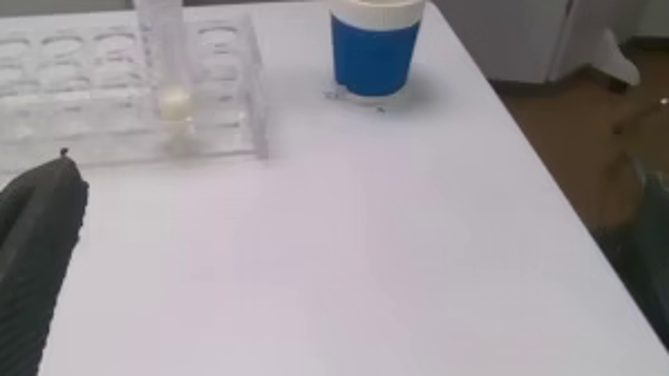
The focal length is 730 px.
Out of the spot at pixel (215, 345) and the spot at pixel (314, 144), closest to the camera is the spot at pixel (215, 345).
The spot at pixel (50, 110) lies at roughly 47.8 centimeters from the camera.
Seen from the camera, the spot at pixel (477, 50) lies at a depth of 179.2 centimeters.
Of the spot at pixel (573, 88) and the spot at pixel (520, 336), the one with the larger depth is the spot at pixel (573, 88).
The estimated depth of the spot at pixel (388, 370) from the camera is 38.8 centimeters.
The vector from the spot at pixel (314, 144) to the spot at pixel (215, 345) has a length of 19.7 centimeters.
